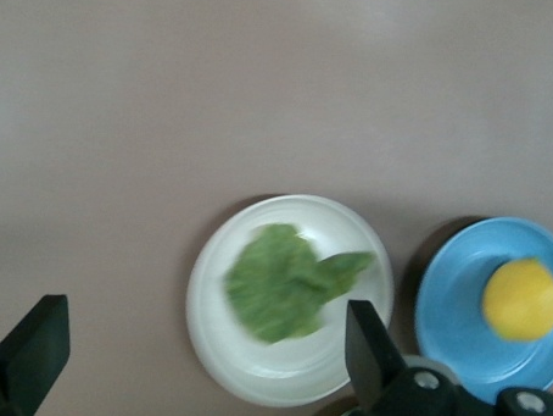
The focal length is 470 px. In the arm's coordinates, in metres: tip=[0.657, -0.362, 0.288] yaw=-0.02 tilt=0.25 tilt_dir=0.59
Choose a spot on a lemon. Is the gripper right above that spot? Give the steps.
Lemon: pixel (521, 295)
Spot straight below the gripper: (165, 226)
Gap right in the picture ≈ 0.347 m
Gap up in the picture ≈ -0.078 m
Picture right, in the arm's axes = (cos(yaw), sin(yaw)) = (cos(-0.02), sin(-0.02)) = (1.000, -0.020)
Picture up, in the arm's axes = (-sin(yaw), cos(yaw)) = (0.020, 1.000)
Move = gap right × picture right + gap up × picture up = 0.347 × (1.000, -0.020) + (-0.078) × (0.020, 1.000) = (0.345, -0.085) m
Goal = tip + move = (0.657, -0.362) + (0.345, -0.085) = (1.002, -0.447) m
Distance to move = √(0.345² + (-0.085)²) = 0.355 m
Lined up (within 0.02 m)? 0.355 ≥ 0.02, so no
